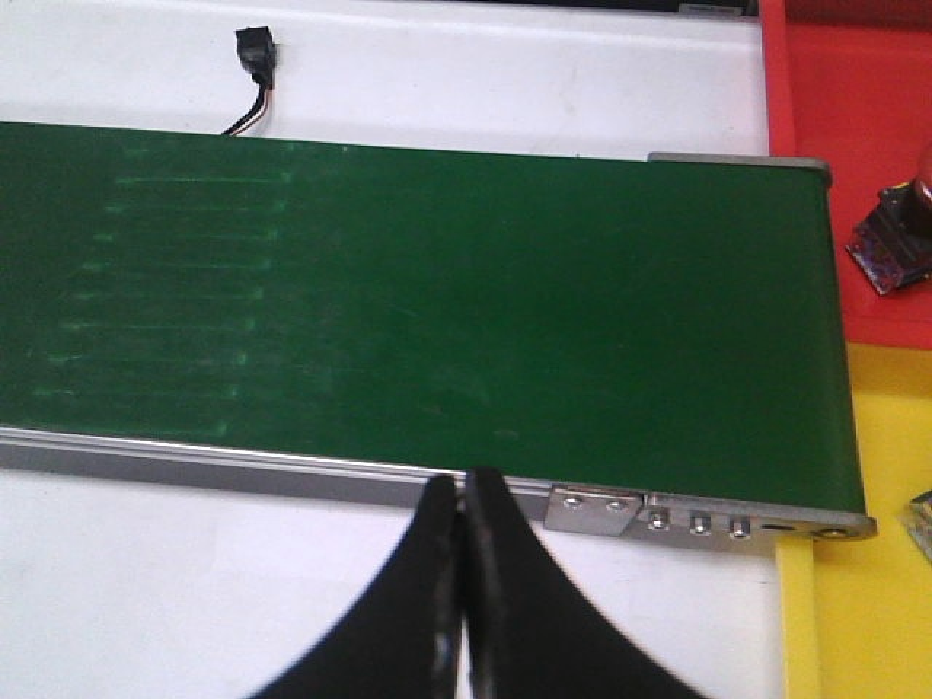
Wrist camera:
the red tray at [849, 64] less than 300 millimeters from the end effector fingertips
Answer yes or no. no
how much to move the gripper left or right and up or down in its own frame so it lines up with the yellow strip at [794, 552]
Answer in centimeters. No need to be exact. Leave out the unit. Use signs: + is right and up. [13, -11]
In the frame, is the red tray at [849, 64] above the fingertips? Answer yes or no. yes
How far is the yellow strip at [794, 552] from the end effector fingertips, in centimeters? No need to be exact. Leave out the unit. 22
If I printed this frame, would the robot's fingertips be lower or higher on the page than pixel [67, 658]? higher
